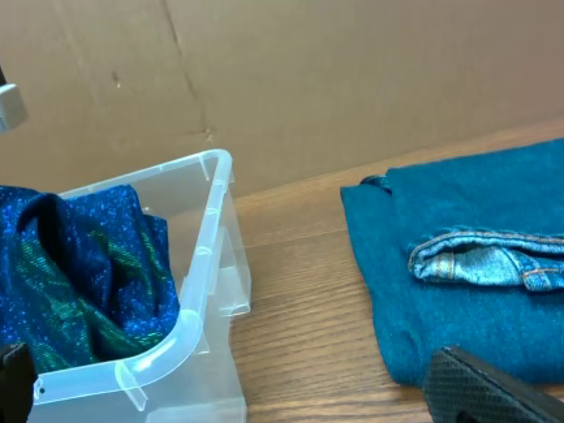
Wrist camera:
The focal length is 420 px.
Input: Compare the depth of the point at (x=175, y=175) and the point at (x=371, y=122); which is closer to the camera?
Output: point at (x=175, y=175)
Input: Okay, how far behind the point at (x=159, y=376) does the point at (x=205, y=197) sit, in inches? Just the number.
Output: 10.0
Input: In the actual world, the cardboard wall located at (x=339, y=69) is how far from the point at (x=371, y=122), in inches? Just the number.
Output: 3.5
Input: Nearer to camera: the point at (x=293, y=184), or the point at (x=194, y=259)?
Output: point at (x=194, y=259)
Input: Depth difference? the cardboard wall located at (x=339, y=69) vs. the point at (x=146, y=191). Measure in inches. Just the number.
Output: 6.1
